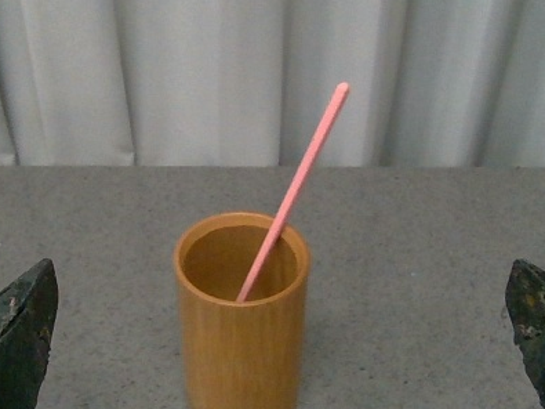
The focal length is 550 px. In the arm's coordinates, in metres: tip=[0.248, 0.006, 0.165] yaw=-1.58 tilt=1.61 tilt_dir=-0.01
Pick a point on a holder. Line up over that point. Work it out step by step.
Holder: at (242, 326)
Going straight down, the gripper lands: below the image
Error right in the image ≈ -0.004 m
Error up in the image ≈ 0.142 m
Image right, in the arm's axes = (cos(yaw), sin(yaw)) = (cos(-1.58), sin(-1.58)) = (-0.009, -1.000)
Image up, in the arm's axes = (-sin(yaw), cos(yaw)) = (1.000, -0.009)
Move = error right · image right + error up · image up = -0.004 · (-0.009, -1.000) + 0.142 · (1.000, -0.009) = (0.142, 0.003) m
Target = tip + move = (0.248, 0.006) + (0.142, 0.003) = (0.390, 0.009) m
Length of the move = √(0.142² + 0.003²) = 0.142 m
Lined up to begin with (within 0.02 m)? 0.142 ≥ 0.02, so no
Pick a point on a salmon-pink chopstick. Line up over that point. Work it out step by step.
Salmon-pink chopstick: at (294, 192)
Going straight down, the gripper lands: below the image
Error right in the image ≈ 0.030 m
Error up in the image ≈ 0.207 m
Image right, in the arm's axes = (cos(yaw), sin(yaw)) = (cos(-1.58), sin(-1.58)) = (-0.009, -1.000)
Image up, in the arm's axes = (-sin(yaw), cos(yaw)) = (1.000, -0.009)
Move = error right · image right + error up · image up = 0.030 · (-0.009, -1.000) + 0.207 · (1.000, -0.009) = (0.207, -0.032) m
Target = tip + move = (0.248, 0.006) + (0.207, -0.032) = (0.455, -0.026) m
Length of the move = √(0.207² + (-0.032)²) = 0.209 m
Lined up to begin with (within 0.02 m)? 0.209 ≥ 0.02, so no
